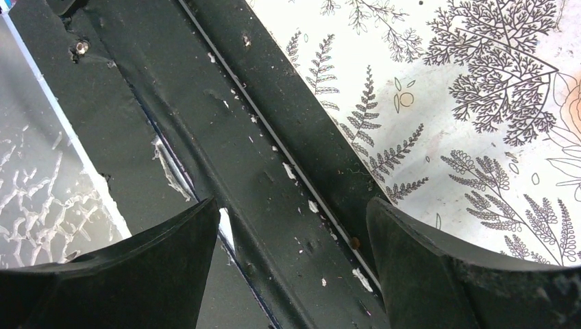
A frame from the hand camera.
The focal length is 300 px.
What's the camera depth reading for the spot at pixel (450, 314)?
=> approximately 6.9 centimeters
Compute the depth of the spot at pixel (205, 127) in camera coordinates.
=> approximately 19.1 centimeters
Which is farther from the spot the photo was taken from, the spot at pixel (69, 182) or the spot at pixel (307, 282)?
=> the spot at pixel (69, 182)
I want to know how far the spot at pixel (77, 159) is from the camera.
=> approximately 21.9 centimeters
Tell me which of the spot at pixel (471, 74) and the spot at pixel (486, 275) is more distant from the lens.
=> the spot at pixel (471, 74)
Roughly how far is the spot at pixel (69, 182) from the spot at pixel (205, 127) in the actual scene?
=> approximately 12.3 centimeters
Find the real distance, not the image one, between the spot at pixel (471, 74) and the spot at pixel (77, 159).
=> approximately 26.5 centimeters
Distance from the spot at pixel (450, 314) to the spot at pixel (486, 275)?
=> approximately 1.9 centimeters
